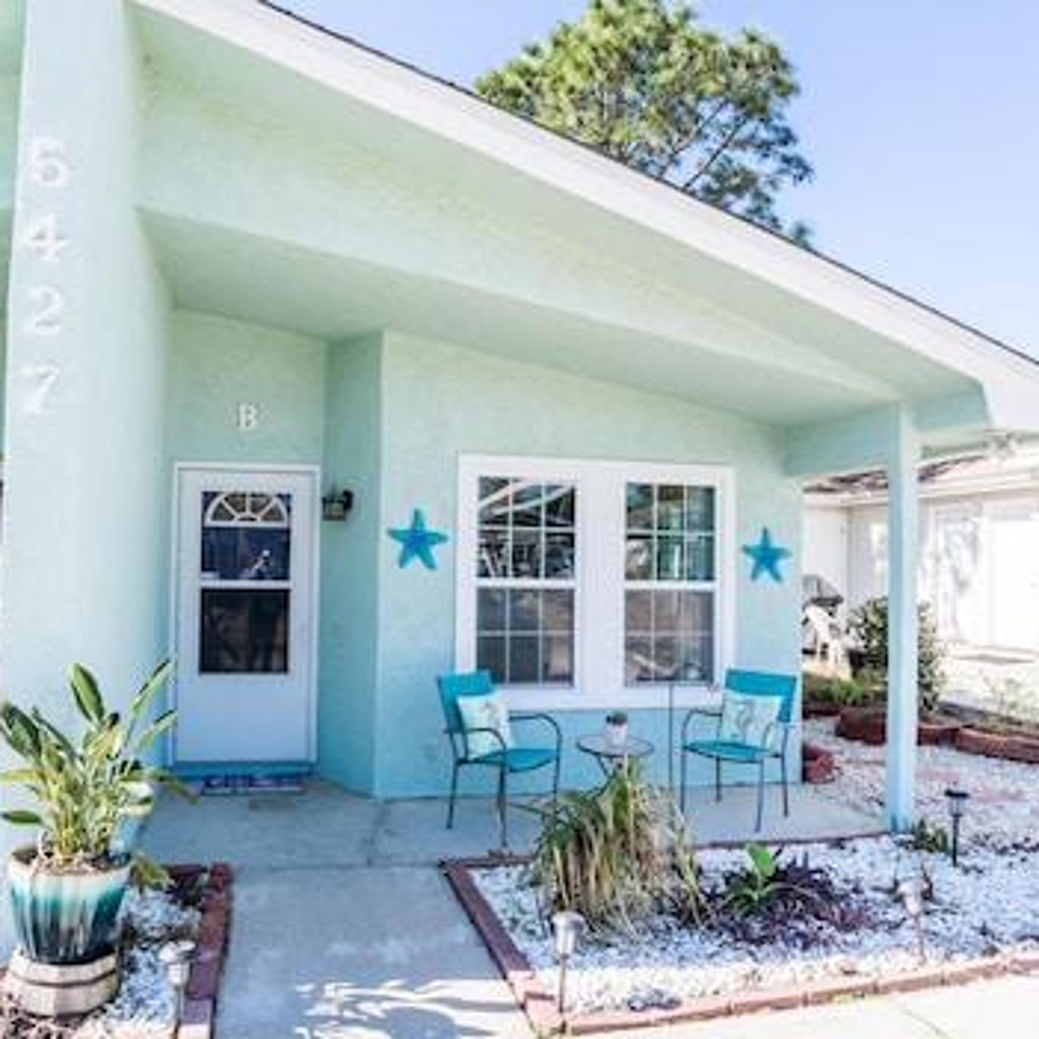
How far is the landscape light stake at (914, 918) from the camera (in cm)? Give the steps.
Edge pixels: (909, 879), (923, 963)
Physical size ≈ 38.4 cm
Size in the image = √((923 - 909)² + (963 - 879)²) = 85 px
Focal length ≈ 880 px
Distance from the camera = focal length · physical size / size in the image = 880 · 38.4 / 85 = 397.6 cm
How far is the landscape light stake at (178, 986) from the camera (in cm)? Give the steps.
Edge pixels: (187, 940), (171, 1031)
Physical size ≈ 34.0 cm
Size in the image = √((187 - 171)² + (1031 - 940)²) = 92 px
Distance from the camera = focal length · physical size / size in the image = 880 · 34.0 / 92 = 325.2 cm
